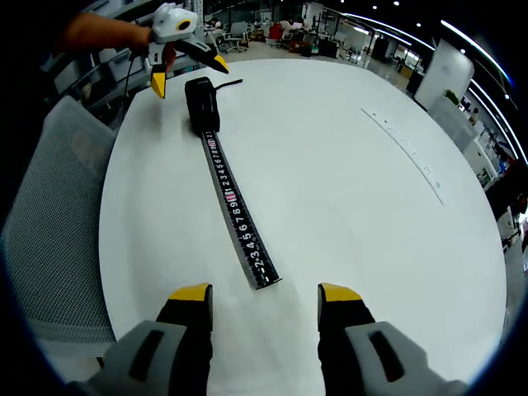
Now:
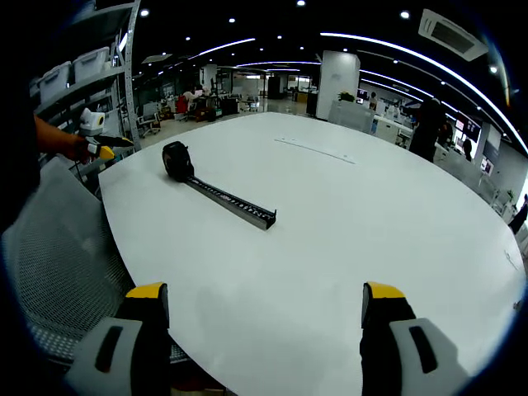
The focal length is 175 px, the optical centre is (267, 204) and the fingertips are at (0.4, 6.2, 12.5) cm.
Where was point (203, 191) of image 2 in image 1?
[209, 159]
